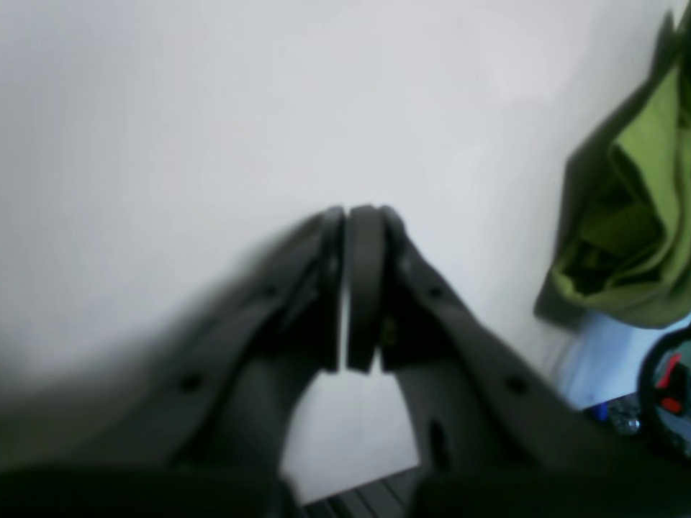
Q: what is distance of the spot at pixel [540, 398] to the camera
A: Around 2.4 inches.
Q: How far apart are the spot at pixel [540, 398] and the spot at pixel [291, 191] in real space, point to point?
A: Around 3.4 inches.
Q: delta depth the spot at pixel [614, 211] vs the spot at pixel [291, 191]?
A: Around 3.0 inches.
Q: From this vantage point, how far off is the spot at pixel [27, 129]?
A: Around 3.4 inches.
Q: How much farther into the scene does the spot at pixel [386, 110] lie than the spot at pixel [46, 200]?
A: Around 1.1 inches.
